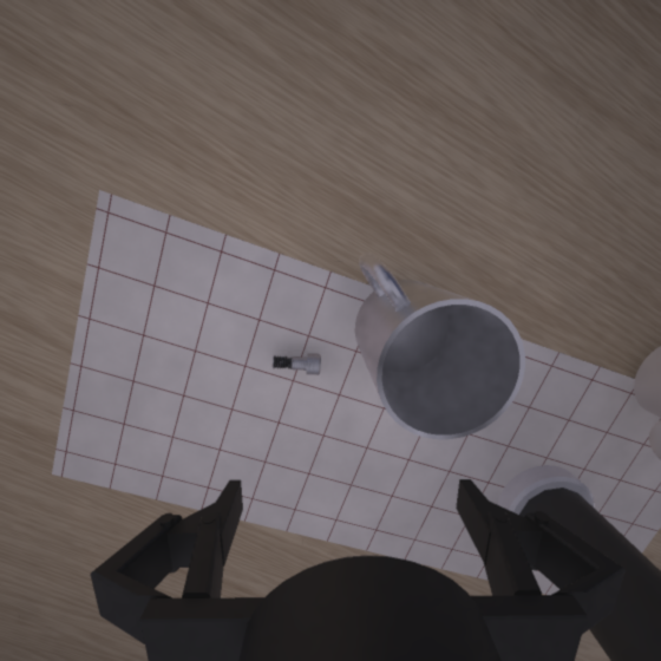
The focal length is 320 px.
Before grasping the bolt, what lateral and vertical alignment move is needed? In centimetres, please. No need to be exact.
=> Left 3 cm, up 1 cm.
What is the distance that the fingertips are from the mug near (437, 355)? In centimetres, please. No need to be exact.
=> 18 cm.
Along the approach direction, how far must the gripper still advance to reach the bolt? In centimetres, please. No need to be exact.
=> 14 cm.
Find how much the spot at (287, 7) is above or below the end effector axis, per the wrist camera. In centimetres, please. No need to be exact.
=> Up 27 cm.
The spot at (403, 394) sits on which side of the fingers, left or right?
=> Right.
